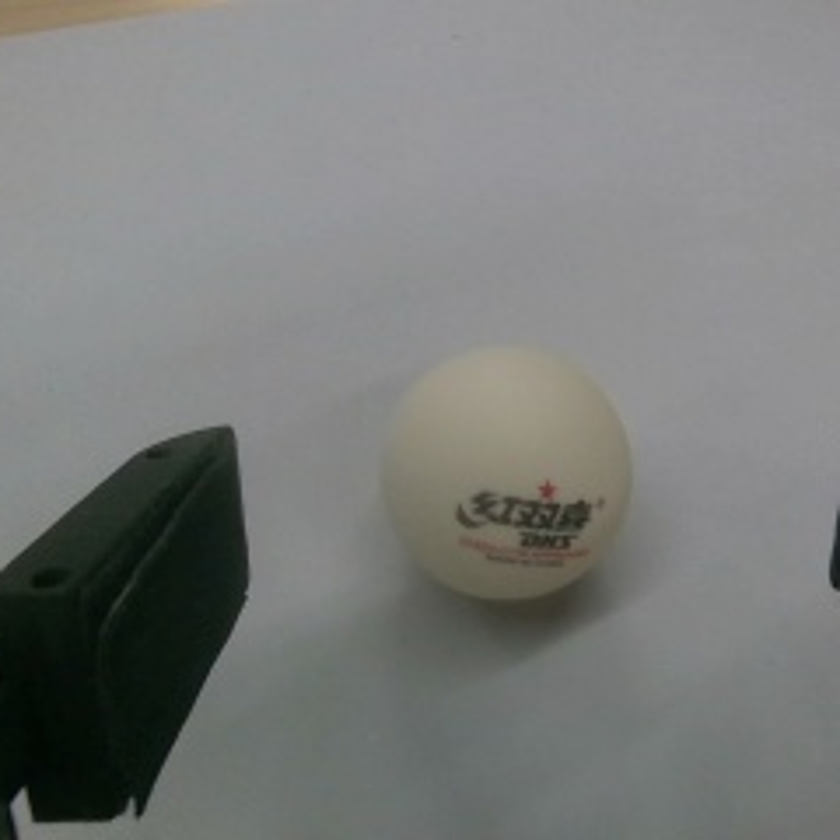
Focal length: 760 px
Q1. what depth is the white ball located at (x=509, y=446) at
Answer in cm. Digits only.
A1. 10.5

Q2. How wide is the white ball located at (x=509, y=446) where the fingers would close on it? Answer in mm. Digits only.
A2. 35

